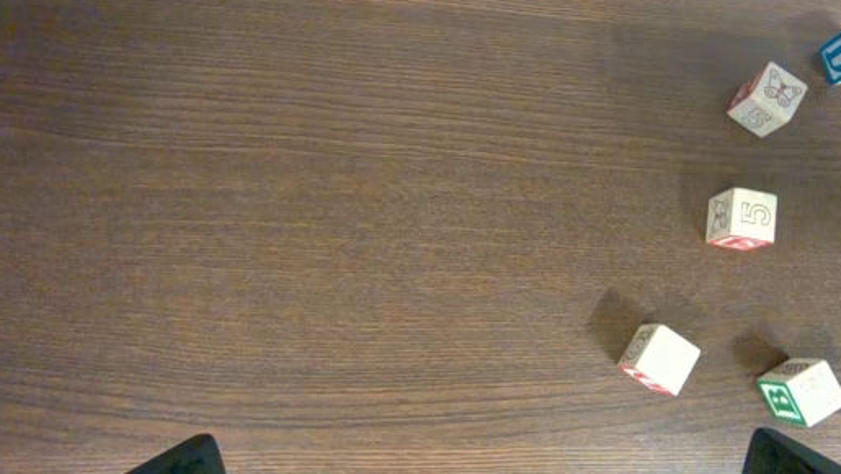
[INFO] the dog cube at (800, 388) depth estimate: 315 millimetres.
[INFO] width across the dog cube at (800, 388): 43 millimetres.
